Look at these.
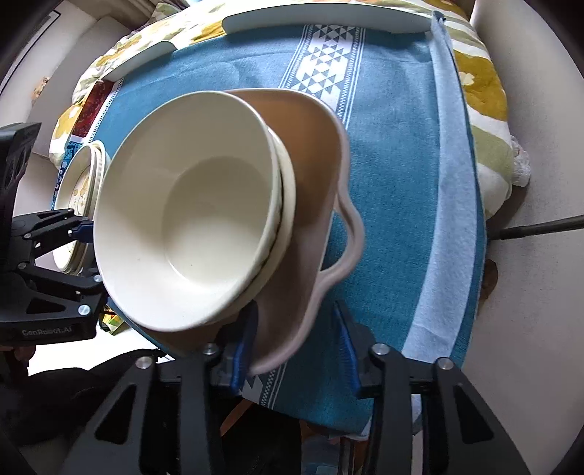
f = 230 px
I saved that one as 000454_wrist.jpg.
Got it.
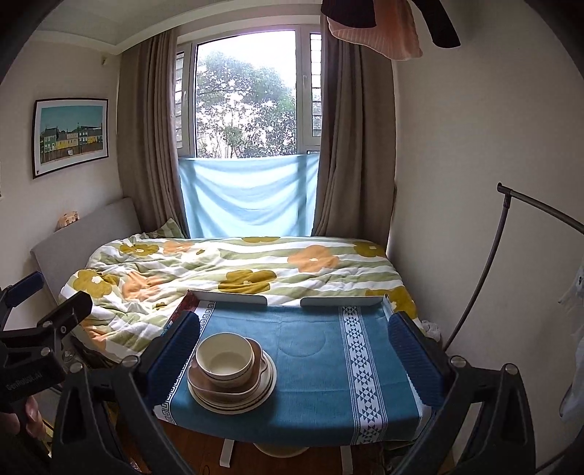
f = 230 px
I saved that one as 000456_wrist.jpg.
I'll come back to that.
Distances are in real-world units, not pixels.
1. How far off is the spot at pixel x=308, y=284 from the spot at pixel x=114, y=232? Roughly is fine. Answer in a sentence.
The 3D distance between the spot at pixel x=114, y=232 and the spot at pixel x=308, y=284 comes to 1.54 metres.
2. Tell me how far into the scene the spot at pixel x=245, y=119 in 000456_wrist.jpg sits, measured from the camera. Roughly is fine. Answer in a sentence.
Along the camera's viewing axis, the spot at pixel x=245, y=119 in 000456_wrist.jpg is 1.59 metres out.
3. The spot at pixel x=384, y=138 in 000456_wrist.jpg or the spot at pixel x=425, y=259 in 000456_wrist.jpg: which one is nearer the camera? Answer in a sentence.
From the camera's viewpoint, the closer of the spot at pixel x=384, y=138 in 000456_wrist.jpg and the spot at pixel x=425, y=259 in 000456_wrist.jpg is the spot at pixel x=425, y=259 in 000456_wrist.jpg.
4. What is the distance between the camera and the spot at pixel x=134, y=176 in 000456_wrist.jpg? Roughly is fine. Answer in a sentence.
Relative to the camera, the spot at pixel x=134, y=176 in 000456_wrist.jpg sits at a depth of 1.54 metres.
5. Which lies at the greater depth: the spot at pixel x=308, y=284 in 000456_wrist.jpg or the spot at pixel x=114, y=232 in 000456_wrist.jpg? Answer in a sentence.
Depth comparison of the spot at pixel x=308, y=284 in 000456_wrist.jpg and the spot at pixel x=114, y=232 in 000456_wrist.jpg: the farther is the spot at pixel x=114, y=232 in 000456_wrist.jpg.
